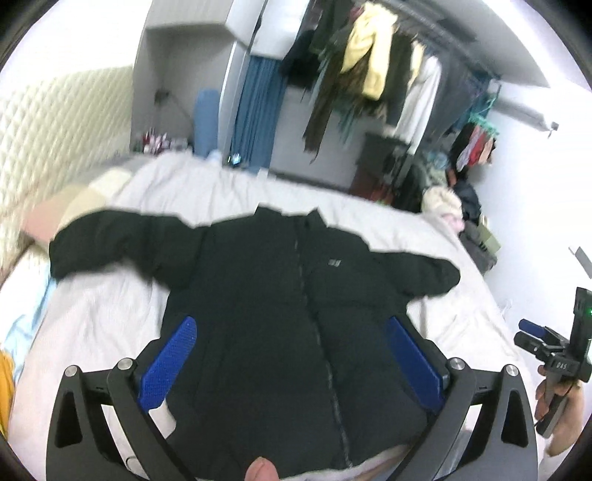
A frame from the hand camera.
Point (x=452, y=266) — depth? 74.8cm
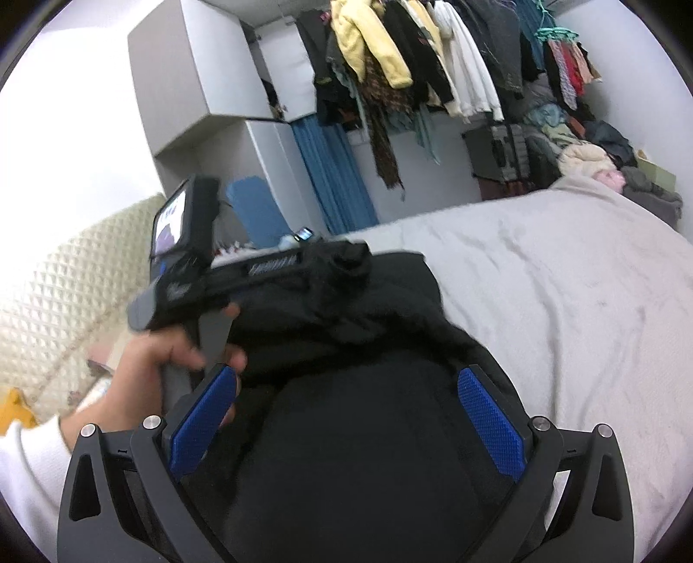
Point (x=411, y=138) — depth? 189.7cm
